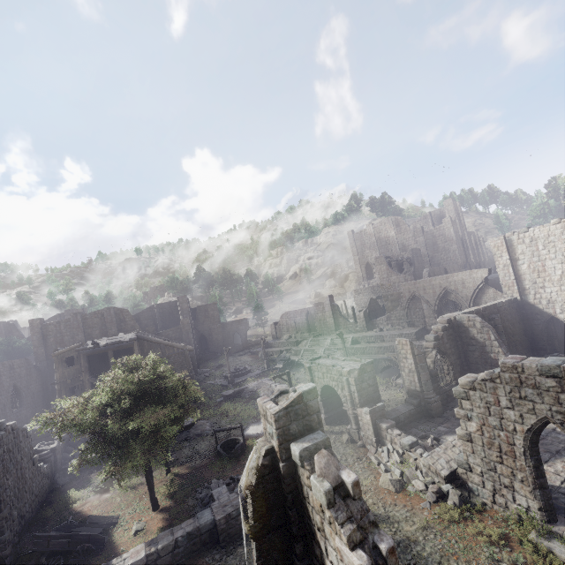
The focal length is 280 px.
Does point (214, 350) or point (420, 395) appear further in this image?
point (214, 350)

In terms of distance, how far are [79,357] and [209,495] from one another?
20.3 metres

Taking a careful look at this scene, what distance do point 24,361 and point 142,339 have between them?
17.8 m

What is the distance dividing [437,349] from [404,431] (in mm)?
6746

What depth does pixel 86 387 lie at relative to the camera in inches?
1065

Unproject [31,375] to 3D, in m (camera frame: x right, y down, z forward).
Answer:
(-32.40, 12.01, 36.44)

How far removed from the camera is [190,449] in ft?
73.6

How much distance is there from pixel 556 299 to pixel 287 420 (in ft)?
97.5

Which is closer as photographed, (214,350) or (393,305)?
(393,305)

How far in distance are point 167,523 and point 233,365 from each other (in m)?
33.2

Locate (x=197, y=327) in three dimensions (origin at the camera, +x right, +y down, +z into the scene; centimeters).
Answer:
(-1734, 907, 5750)

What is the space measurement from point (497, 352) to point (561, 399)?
1263 centimetres

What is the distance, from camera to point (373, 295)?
57.8 metres

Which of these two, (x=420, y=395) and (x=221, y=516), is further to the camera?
(x=420, y=395)

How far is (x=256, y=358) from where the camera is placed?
4909 cm

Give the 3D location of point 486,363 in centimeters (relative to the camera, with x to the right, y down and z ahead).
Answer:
(1518, 600, 2098)

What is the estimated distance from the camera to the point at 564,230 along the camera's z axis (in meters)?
23.2

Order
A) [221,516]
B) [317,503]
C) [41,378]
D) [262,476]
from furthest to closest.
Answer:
[41,378], [221,516], [262,476], [317,503]

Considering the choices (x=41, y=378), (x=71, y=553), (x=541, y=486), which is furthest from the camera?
(x=41, y=378)

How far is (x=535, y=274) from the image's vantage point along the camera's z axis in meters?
25.7

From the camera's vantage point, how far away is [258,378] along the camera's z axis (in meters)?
38.1

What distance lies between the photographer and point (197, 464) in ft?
66.1

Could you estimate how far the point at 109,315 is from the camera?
41.4m
